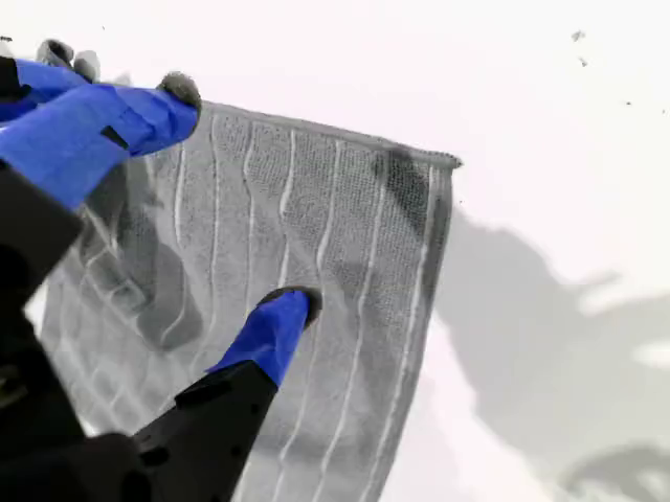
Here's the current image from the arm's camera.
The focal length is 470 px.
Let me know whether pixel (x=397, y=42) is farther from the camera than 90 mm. yes
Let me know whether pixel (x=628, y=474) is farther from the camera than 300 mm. no
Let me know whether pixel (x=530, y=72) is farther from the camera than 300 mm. no
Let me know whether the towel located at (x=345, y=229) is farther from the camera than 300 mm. no
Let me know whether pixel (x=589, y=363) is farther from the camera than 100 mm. yes
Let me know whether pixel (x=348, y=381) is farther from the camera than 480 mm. no
